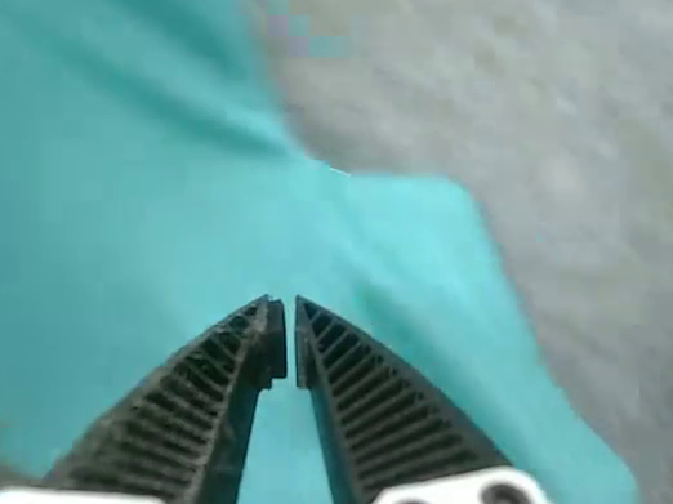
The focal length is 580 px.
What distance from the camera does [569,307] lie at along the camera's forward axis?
0.580 feet

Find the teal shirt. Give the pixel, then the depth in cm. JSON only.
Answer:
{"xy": [74, 165], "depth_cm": 16.8}

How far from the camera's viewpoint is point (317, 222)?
0.564 ft

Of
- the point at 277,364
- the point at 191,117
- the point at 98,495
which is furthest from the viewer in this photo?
the point at 191,117

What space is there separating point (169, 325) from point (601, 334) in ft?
0.417

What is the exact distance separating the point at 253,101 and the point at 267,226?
3.8 cm

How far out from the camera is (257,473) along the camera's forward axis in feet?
0.555

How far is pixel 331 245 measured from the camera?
172 mm

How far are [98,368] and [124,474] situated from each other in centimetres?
9.3

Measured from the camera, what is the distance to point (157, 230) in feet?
0.553

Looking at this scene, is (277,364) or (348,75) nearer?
(277,364)

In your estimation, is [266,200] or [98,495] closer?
[98,495]

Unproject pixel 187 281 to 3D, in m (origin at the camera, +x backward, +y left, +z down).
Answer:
(-0.169, 0.043, 0.009)

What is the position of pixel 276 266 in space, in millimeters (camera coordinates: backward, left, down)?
(-171, 18, 4)

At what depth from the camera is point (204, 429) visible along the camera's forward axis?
93mm

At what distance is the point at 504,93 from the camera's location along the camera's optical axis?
0.585ft

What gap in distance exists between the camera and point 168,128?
0.558ft

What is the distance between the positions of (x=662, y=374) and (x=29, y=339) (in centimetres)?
18.5
